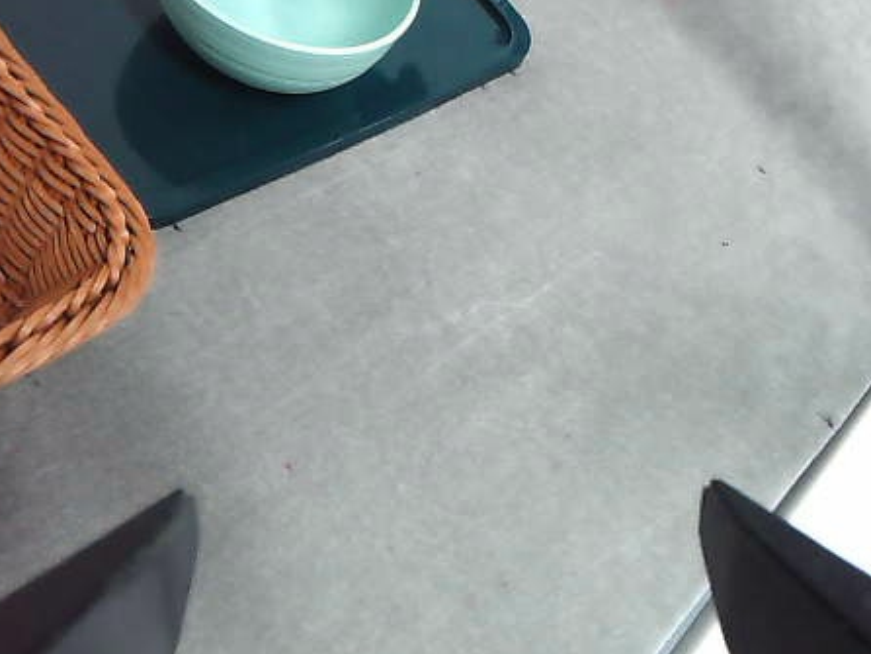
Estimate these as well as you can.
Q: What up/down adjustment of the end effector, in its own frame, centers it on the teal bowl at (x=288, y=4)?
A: Up by 5.3 cm.
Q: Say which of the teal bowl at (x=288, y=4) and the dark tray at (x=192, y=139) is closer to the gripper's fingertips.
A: The dark tray.
